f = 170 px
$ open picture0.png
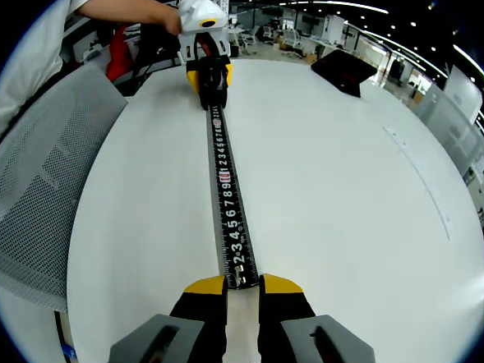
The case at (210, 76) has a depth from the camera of 23.6 centimeters.
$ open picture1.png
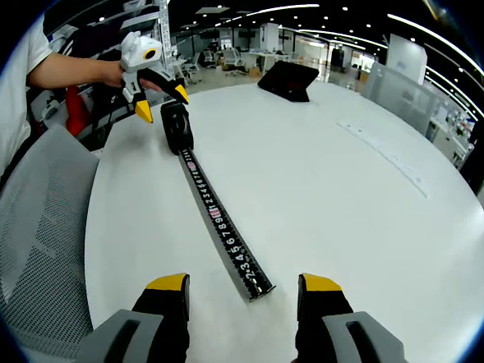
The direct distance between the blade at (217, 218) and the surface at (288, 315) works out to 12.6 centimeters.
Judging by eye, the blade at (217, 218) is 18.9 centimeters from the camera.
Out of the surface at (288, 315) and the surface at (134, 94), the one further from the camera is the surface at (134, 94).
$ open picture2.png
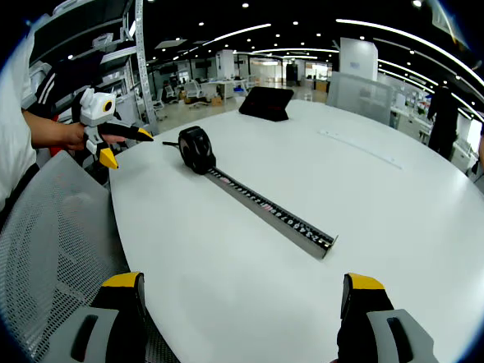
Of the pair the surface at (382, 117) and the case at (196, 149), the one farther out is the surface at (382, 117).
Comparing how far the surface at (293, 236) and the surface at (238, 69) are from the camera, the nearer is the surface at (293, 236).
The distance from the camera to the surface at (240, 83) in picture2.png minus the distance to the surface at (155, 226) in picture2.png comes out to 438.6 centimeters.
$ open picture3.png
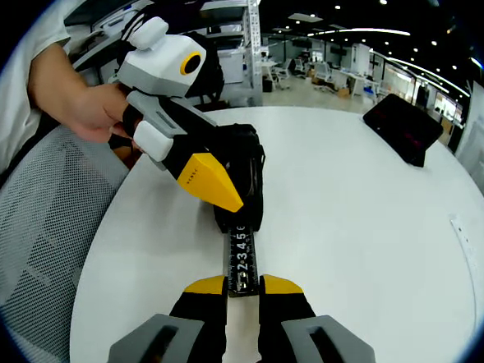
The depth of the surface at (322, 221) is 17.6 centimeters.
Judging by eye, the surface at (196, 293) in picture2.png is 14.7 centimeters from the camera.
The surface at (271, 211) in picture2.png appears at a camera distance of 22.7 centimeters.
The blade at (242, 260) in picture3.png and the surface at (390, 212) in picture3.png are 20.6 centimeters apart.
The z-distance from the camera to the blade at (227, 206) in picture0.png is 15.5 centimeters.
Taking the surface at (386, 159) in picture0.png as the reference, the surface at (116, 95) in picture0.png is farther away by 7.0 centimeters.
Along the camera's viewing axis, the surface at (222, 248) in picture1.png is 17.1 centimeters out.
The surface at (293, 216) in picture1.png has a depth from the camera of 19.8 centimeters.
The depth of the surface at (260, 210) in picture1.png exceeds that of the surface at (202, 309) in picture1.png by 8.0 centimeters.
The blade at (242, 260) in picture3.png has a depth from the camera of 12.2 centimeters.
